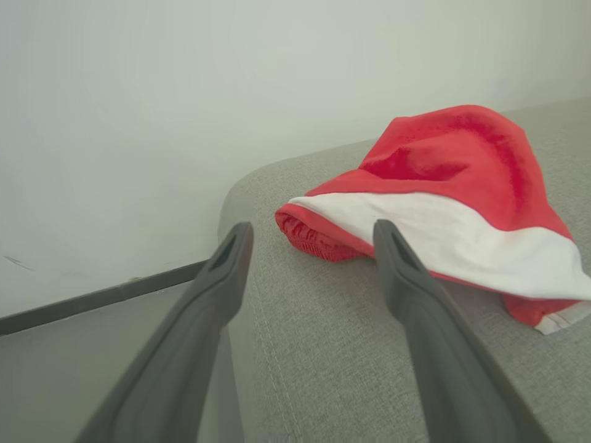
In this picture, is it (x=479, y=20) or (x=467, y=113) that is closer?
(x=467, y=113)

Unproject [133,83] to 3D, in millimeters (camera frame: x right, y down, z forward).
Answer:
(-284, -243, 552)

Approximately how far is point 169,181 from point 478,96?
2.483ft

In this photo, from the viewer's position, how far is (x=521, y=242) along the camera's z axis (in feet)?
0.456

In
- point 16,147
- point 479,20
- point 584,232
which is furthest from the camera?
point 479,20

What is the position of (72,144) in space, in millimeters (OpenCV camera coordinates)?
(-408, -141, 567)

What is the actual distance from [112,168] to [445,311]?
0.677 meters

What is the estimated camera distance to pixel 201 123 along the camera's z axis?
0.619 m

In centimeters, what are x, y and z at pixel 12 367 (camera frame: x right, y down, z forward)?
(-59.7, 30.7, 60.5)

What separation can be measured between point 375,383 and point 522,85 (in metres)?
0.929

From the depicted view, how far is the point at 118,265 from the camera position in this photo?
704 mm

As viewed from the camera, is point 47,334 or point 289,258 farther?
point 47,334

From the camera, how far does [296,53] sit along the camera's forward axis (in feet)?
1.989

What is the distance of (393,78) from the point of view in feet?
2.252

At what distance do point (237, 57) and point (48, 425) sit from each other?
0.741m

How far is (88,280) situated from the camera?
698 millimetres

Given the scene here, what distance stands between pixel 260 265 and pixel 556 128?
44.3 centimetres

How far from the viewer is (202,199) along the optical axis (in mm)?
695

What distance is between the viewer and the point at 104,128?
57.1 cm

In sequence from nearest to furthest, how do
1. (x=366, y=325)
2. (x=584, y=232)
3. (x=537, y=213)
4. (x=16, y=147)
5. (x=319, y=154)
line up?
1. (x=537, y=213)
2. (x=366, y=325)
3. (x=584, y=232)
4. (x=319, y=154)
5. (x=16, y=147)

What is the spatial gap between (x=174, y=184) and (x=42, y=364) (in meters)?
0.470

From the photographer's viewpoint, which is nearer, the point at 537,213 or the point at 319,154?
the point at 537,213

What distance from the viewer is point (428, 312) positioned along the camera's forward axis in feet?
0.229
